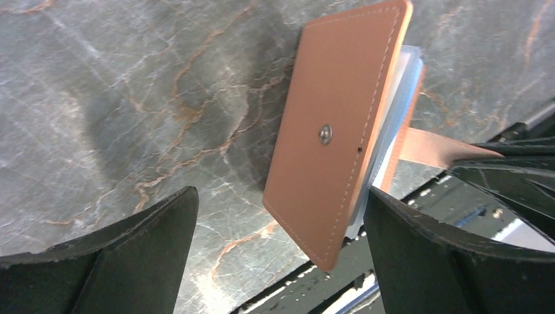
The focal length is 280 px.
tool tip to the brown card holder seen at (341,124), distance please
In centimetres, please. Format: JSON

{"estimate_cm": 5.1}

